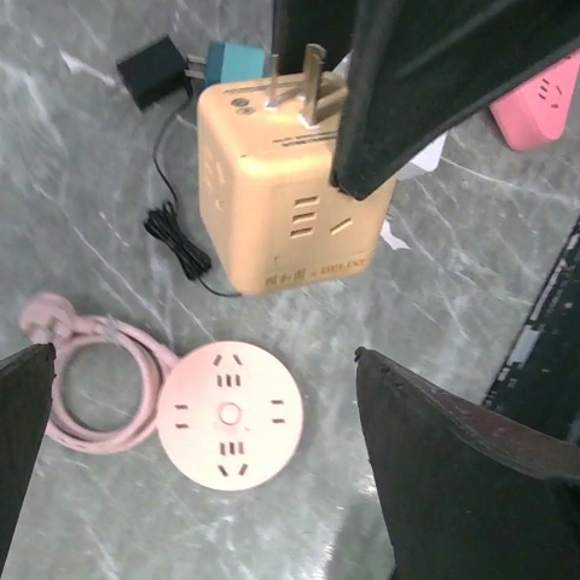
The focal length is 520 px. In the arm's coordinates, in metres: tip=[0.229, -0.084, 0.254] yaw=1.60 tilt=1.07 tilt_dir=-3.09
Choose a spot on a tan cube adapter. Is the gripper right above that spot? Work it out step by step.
Tan cube adapter: pixel (291, 230)
Where the gripper would land: (226, 373)
Error right in the image ≈ 0.027 m
Error up in the image ≈ 0.041 m
Image right, in the arm's axes = (cos(yaw), sin(yaw)) = (cos(1.60), sin(1.60)) = (-0.029, 1.000)
Image up, in the arm's axes = (-sin(yaw), cos(yaw)) = (-1.000, -0.029)
Move = error right × image right + error up × image up = 0.027 × (-0.029, 1.000) + 0.041 × (-1.000, -0.029) = (-0.042, 0.026) m
Target = tip + move = (0.229, -0.084) + (-0.042, 0.026) = (0.187, -0.058) m
Distance to move = √((-0.042)² + 0.026²) = 0.049 m
Lined up (within 0.02 m)? 0.049 ≥ 0.02, so no
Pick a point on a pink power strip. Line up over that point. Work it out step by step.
Pink power strip: pixel (529, 109)
Where the gripper would land: (226, 373)
Error right in the image ≈ 0.221 m
Error up in the image ≈ 0.193 m
Image right, in the arm's axes = (cos(yaw), sin(yaw)) = (cos(1.60), sin(1.60)) = (-0.029, 1.000)
Image up, in the arm's axes = (-sin(yaw), cos(yaw)) = (-1.000, -0.029)
Move = error right × image right + error up × image up = 0.221 × (-0.029, 1.000) + 0.193 × (-1.000, -0.029) = (-0.199, 0.215) m
Target = tip + move = (0.229, -0.084) + (-0.199, 0.215) = (0.030, 0.131) m
Distance to move = √((-0.199)² + 0.215²) = 0.293 m
Lined up to begin with (within 0.02 m)? 0.293 ≥ 0.02, so no
